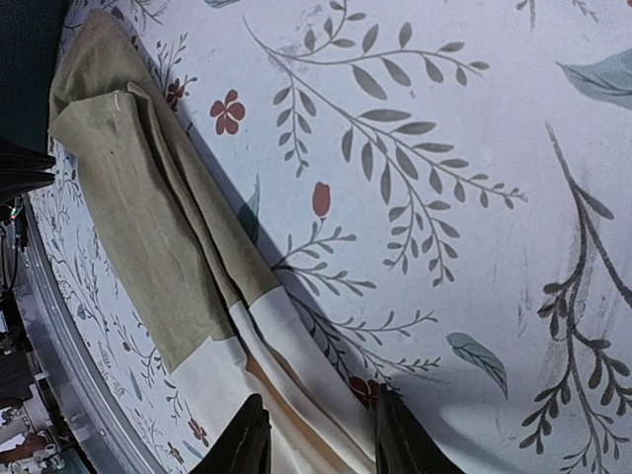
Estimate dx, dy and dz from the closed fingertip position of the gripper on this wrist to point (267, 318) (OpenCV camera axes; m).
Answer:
(-0.017, -0.027, 0.007)

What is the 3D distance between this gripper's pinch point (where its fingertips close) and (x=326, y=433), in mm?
12

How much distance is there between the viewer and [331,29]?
8.4 centimetres

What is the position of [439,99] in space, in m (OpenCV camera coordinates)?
(0.029, -0.032, 0.073)

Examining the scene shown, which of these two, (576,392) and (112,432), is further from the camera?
(112,432)

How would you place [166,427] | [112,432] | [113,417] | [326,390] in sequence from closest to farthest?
1. [326,390]
2. [166,427]
3. [113,417]
4. [112,432]

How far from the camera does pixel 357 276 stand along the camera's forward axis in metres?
0.093

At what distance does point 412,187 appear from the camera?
80mm

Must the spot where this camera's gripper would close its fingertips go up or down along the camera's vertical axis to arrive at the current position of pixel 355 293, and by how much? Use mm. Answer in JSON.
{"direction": "up", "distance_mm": 36}

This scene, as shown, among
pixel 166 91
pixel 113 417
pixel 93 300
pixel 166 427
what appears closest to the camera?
pixel 166 91

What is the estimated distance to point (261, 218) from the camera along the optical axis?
0.355 ft

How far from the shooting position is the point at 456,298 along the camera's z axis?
7.8cm

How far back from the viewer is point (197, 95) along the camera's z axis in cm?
11.6

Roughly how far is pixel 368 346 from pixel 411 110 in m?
0.066

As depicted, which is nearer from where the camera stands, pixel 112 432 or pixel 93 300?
pixel 93 300

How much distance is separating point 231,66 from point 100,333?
0.230m

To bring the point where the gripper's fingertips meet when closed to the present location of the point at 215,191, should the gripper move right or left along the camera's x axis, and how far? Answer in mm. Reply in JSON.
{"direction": "left", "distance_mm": 36}

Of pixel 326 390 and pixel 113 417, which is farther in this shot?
pixel 113 417

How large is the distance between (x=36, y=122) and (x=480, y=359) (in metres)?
0.370

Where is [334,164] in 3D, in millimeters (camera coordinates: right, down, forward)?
(5, -19, 91)

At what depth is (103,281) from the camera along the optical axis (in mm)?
197

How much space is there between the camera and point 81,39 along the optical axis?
0.145m

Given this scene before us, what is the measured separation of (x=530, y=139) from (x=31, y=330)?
0.865 meters

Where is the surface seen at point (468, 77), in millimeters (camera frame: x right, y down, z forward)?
(36, -37, 68)

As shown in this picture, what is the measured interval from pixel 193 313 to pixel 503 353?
10.4 centimetres

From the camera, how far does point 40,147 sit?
0.796 feet

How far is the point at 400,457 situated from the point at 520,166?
73 mm
